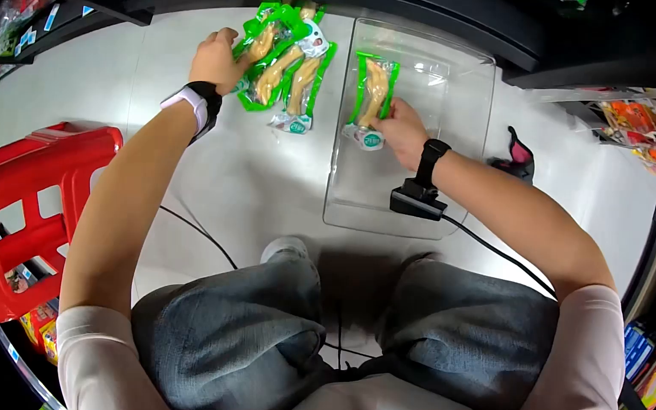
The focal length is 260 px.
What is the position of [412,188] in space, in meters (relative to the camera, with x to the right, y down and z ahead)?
(0.102, -0.019, 0.304)

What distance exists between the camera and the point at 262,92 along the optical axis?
0.404 metres

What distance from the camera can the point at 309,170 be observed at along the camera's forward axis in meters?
0.471

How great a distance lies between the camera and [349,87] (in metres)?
0.428

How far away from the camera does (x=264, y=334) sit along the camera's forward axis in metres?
0.184

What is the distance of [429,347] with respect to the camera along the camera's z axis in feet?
0.692

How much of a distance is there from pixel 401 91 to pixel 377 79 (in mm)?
85

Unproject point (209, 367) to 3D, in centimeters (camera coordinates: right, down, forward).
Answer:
(-7.8, 10.6, 13.4)

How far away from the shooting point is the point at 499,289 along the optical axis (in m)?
0.239

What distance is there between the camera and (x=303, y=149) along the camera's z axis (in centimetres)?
46.1

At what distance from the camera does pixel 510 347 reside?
155mm

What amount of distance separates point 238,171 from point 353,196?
21.9cm

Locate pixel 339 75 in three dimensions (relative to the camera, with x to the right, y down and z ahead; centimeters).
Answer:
(2.0, -24.1, 44.6)

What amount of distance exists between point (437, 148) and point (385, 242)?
0.795ft

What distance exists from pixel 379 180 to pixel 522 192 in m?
0.277

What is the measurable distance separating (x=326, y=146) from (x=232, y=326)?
1.142 feet

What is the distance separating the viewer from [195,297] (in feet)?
0.590
